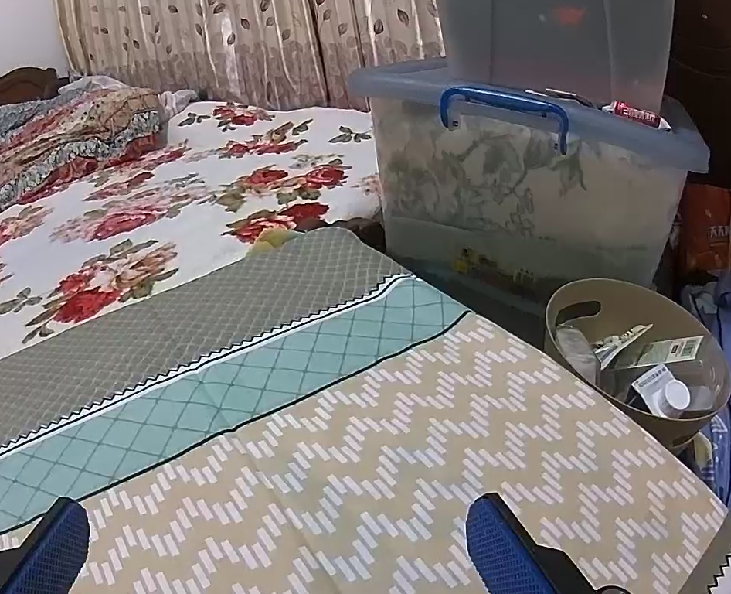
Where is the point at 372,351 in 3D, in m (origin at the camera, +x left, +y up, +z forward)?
(-0.006, -0.044, 0.387)

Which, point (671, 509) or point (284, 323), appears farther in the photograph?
point (284, 323)

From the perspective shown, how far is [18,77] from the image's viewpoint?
5.400 ft

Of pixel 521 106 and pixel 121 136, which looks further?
pixel 121 136

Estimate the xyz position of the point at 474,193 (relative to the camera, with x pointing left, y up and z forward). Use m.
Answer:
(-0.142, 0.134, 0.591)

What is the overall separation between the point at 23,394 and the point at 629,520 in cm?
48.9

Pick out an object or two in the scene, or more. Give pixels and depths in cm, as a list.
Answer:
- tan round bin (564, 312): 49.4 cm
- zigzag-patterned cover (332, 474): 27.7 cm

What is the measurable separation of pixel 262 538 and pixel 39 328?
50.7cm

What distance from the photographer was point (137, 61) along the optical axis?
1.63 metres

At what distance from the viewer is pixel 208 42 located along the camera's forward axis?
1446mm

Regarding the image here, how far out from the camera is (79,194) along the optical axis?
107.4 cm

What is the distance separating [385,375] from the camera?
360mm

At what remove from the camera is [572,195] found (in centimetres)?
51.5

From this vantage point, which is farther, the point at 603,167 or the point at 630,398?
the point at 603,167

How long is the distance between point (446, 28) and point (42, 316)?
69.1 cm

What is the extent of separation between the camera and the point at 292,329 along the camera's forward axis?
0.41 meters

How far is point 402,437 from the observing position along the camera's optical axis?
0.30 m

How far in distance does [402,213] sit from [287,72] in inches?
38.82
